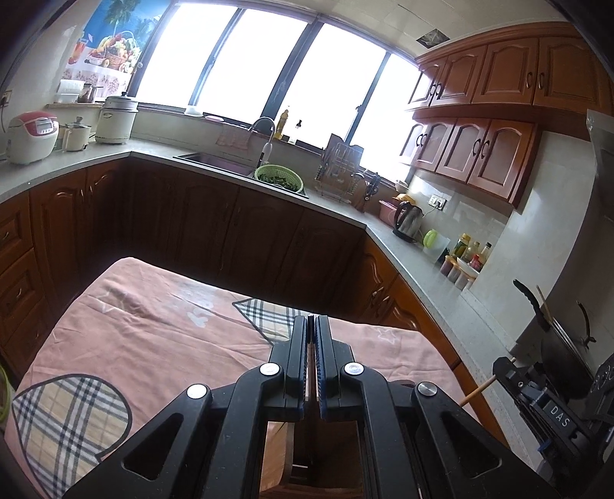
<question>Pixel column 218, row 364 is further than the wooden holder seen at column 276, row 453 by how much?</question>
<answer>7.7 in</answer>
<question>Camera distance of pixel column 284, row 63?</question>
<answer>56.5 in</answer>
<question>Where along the depth axis is pixel column 458, row 131, counting from the camera?</question>
<answer>43.8 in</answer>
<question>Which has more distance from the camera: the pink-clothed table seen at column 161, row 346 or pixel column 120, row 277?</question>
<answer>pixel column 120, row 277</answer>
<question>How far away does pixel column 215, row 72 sit from the point where this was shot?</question>
<answer>54.9 in</answer>
<question>Of pixel column 202, row 134 and pixel column 446, row 149, which has the smaller depth?</question>
<answer>pixel column 446, row 149</answer>
<question>Can you estimate how far the wooden holder seen at column 276, row 453 is from the pink-clothed table seen at column 161, row 346?</question>
<answer>10.3 in</answer>
<question>What's the as-the-crow-flies distance from pixel column 120, row 277 to pixel column 284, row 63?</question>
<answer>77.5 in</answer>
